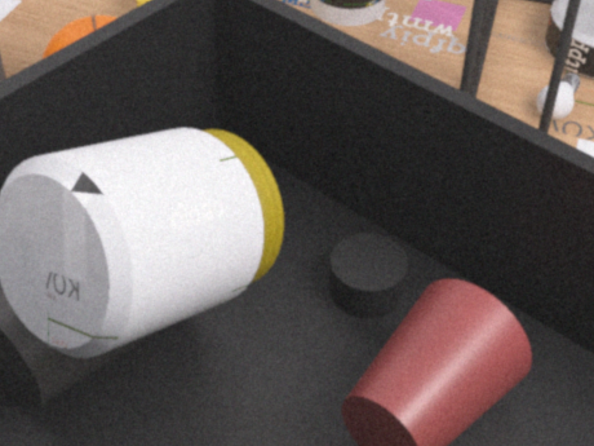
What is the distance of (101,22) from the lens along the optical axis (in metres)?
0.633

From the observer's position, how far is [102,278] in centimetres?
37.1

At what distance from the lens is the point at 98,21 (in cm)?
63.4

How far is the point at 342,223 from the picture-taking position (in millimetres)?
605

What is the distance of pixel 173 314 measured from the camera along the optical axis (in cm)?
40.4

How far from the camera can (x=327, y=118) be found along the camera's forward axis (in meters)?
0.579

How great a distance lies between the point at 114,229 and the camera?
36.7 centimetres

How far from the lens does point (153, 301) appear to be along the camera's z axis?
38.4 centimetres

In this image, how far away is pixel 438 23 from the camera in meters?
0.764
